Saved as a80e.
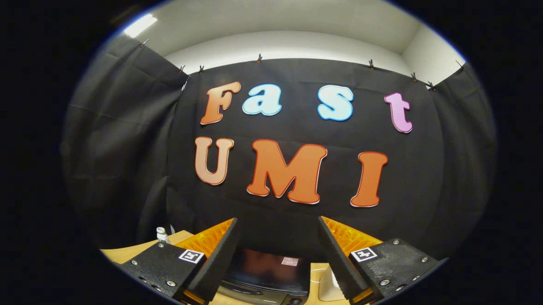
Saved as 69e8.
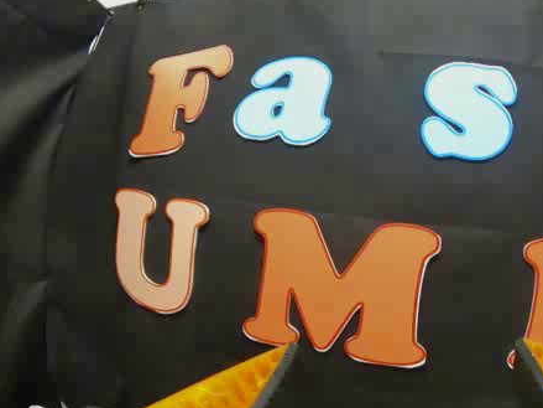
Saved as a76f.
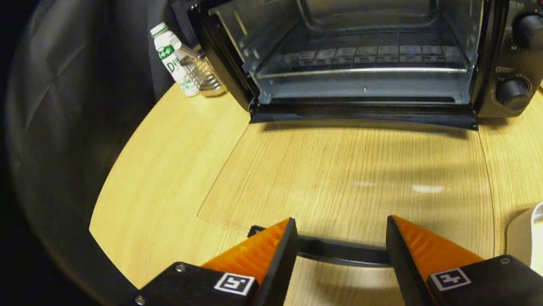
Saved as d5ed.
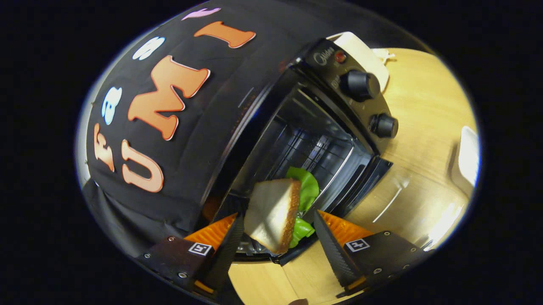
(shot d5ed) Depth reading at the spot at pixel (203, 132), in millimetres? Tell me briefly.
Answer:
About 495 mm from the camera.
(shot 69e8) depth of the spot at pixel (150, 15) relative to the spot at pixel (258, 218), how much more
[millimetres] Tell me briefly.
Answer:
The spot at pixel (150, 15) sits 330 mm further back.
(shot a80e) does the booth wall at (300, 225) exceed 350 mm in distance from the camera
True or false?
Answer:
True
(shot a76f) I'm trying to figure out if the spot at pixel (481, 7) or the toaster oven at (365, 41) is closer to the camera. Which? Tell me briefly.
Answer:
The spot at pixel (481, 7), I think.
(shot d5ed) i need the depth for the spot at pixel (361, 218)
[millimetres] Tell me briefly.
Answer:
Roughly 148 mm from the viewpoint.
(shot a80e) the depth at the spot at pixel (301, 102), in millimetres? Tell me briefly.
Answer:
Maybe 684 mm.
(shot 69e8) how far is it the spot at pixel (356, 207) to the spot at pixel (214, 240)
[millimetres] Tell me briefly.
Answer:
roughly 297 mm
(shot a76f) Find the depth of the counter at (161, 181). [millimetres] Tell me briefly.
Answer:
Somewhere near 333 mm.
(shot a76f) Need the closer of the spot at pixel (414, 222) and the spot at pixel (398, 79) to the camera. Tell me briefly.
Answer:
Looks like the spot at pixel (414, 222).
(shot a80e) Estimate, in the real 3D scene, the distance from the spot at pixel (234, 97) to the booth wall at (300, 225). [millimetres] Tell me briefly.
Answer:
I get 865 mm.
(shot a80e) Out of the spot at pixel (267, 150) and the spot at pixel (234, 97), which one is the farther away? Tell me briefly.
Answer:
The spot at pixel (234, 97) lies farther out.
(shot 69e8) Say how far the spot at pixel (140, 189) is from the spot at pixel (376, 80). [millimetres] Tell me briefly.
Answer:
The distance is about 605 mm.
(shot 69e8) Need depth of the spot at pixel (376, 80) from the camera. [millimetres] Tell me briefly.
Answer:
Roughly 731 mm from the viewpoint.
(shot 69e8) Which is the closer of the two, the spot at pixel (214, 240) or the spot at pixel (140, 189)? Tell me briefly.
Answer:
It looks like the spot at pixel (214, 240) is nearer.
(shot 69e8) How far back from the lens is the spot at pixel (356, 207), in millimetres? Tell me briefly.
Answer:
Estimated at 699 mm.
